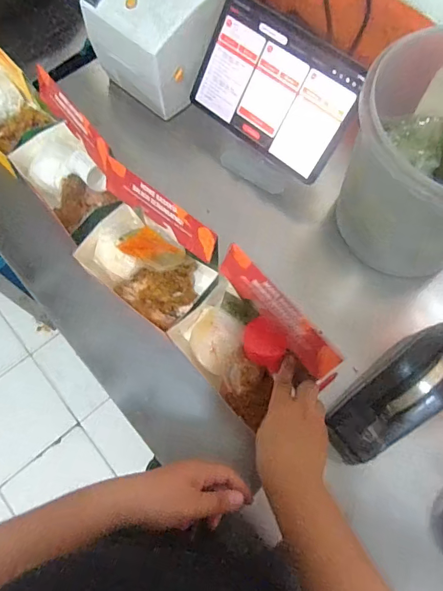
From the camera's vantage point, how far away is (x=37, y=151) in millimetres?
652

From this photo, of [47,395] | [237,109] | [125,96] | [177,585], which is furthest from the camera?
[47,395]

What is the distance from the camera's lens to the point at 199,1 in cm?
59.7

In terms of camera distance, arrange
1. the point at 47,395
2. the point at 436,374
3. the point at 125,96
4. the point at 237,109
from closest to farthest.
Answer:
1. the point at 436,374
2. the point at 237,109
3. the point at 125,96
4. the point at 47,395

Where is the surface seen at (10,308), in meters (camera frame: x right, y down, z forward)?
(-0.752, 0.045, 1.465)

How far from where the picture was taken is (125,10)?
609mm

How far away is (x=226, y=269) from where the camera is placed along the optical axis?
1.608ft

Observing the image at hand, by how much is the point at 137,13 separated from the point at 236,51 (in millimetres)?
157

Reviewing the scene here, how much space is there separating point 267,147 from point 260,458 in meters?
0.44

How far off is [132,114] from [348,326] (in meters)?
0.59

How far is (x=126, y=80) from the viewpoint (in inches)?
27.48

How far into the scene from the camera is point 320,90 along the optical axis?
0.56m

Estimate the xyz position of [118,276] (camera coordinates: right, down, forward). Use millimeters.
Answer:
(-151, -28, 605)

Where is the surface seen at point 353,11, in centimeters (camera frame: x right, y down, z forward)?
(21.3, -45.9, 66.4)

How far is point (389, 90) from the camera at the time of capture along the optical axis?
579 mm

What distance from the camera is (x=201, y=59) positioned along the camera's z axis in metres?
0.65

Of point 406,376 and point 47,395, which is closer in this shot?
point 406,376

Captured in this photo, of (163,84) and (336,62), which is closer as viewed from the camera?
(336,62)

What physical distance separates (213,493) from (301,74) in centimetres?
54.2

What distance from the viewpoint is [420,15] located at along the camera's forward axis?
600mm

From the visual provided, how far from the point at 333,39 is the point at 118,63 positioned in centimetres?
37.5

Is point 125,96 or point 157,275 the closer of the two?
point 157,275

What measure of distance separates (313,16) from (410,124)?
0.31 metres
